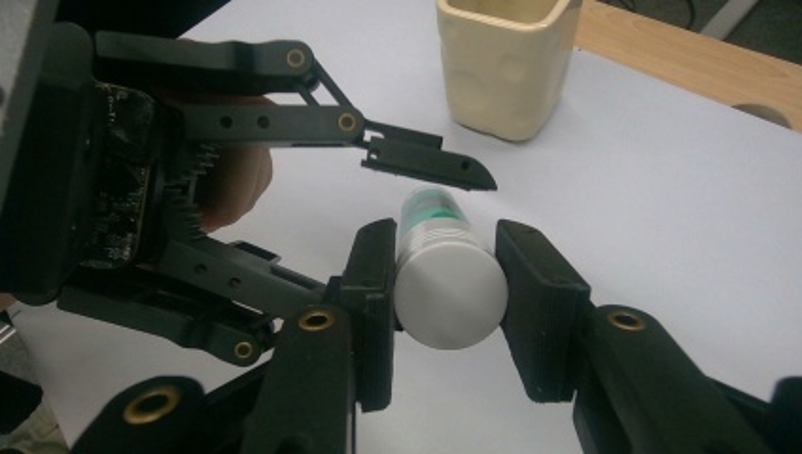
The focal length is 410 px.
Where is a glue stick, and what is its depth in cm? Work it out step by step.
Pixel: (447, 284)
Edge pixels: (398, 268), (502, 268)
Size in pixels = 502 - 398 = 104 px
Real size ≈ 2.2 cm
Distance from the camera = focal length × real size / size in pixels = 410 × 2.2 / 104 = 8.7 cm
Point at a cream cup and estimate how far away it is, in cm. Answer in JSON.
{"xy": [507, 61], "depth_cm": 26.3}
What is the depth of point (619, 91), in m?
0.35
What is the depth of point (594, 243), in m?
0.28
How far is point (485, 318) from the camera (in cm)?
9.0
